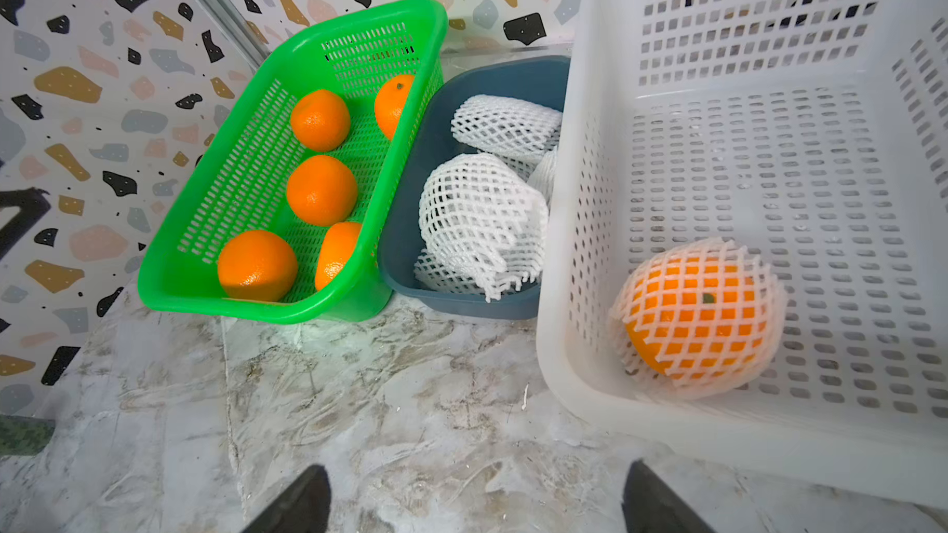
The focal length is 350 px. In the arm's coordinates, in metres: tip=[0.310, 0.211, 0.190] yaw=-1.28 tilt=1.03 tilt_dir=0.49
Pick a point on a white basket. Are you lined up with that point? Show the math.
White basket: pixel (773, 111)
Going straight down, the gripper lands at: (559, 497)
Gap right in the image ≈ 0.216 m
Gap up in the image ≈ 0.271 m
Image right, in the arm's axes = (cos(yaw), sin(yaw)) = (cos(-1.28), sin(-1.28)) = (0.287, -0.958)
Image up, in the arm's axes = (-sin(yaw), cos(yaw)) = (0.958, 0.287)
Move = gap right * image right + gap up * image up = 0.216 * (0.287, -0.958) + 0.271 * (0.958, 0.287) = (0.322, -0.129) m
New position = tip + move = (0.310, 0.211) + (0.322, -0.129) = (0.632, 0.082) m
Distance to move = sqrt(0.322^2 + (-0.129)^2) = 0.347 m
Lined up (within 0.02 m)? 0.347 >= 0.02, so no
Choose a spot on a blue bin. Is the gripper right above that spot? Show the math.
Blue bin: pixel (531, 79)
Going straight down, the gripper lands at: (559, 497)
Gap right in the image ≈ 0.019 m (as if seen from straight overhead; perspective puts the point's pixel left of the landing spot)
Gap up in the image ≈ 0.338 m
Image right, in the arm's axes = (cos(yaw), sin(yaw)) = (cos(-1.28), sin(-1.28)) = (0.287, -0.958)
Image up, in the arm's axes = (-sin(yaw), cos(yaw)) = (0.958, 0.287)
Move = gap right * image right + gap up * image up = 0.019 * (0.287, -0.958) + 0.338 * (0.958, 0.287) = (0.329, 0.079) m
New position = tip + move = (0.310, 0.211) + (0.329, 0.079) = (0.639, 0.290) m
Distance to move = sqrt(0.329^2 + 0.079^2) = 0.338 m
Lined up (within 0.02 m)? 0.338 >= 0.02, so no
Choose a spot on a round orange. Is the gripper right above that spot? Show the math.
Round orange: pixel (257, 261)
Going straight down, the gripper lands at: (559, 497)
Gap right in the image ≈ -0.270 m
Gap up in the image ≈ 0.192 m
Image right, in the arm's axes = (cos(yaw), sin(yaw)) = (cos(-1.28), sin(-1.28)) = (0.287, -0.958)
Image up, in the arm's axes = (-sin(yaw), cos(yaw)) = (0.958, 0.287)
Move = gap right * image right + gap up * image up = -0.270 * (0.287, -0.958) + 0.192 * (0.958, 0.287) = (0.106, 0.314) m
New position = tip + move = (0.310, 0.211) + (0.106, 0.314) = (0.416, 0.525) m
Distance to move = sqrt(0.106^2 + 0.314^2) = 0.331 m
Lined up (within 0.02 m)? 0.331 >= 0.02, so no
